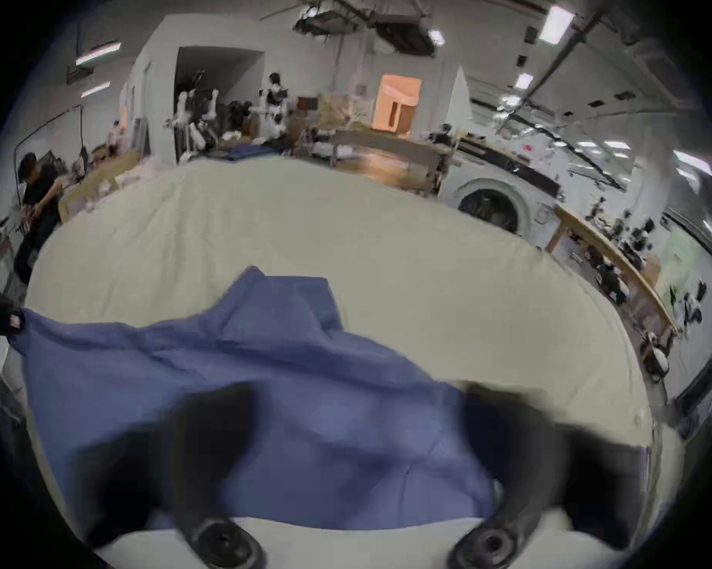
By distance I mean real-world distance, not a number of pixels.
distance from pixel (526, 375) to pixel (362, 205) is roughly forty-nine centimetres
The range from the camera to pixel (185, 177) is fifty-five centimetres.
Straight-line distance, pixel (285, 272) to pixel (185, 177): sixty-six centimetres.
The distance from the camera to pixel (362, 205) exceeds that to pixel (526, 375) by thirty centimetres.
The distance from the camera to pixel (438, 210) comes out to sixty-two centimetres.
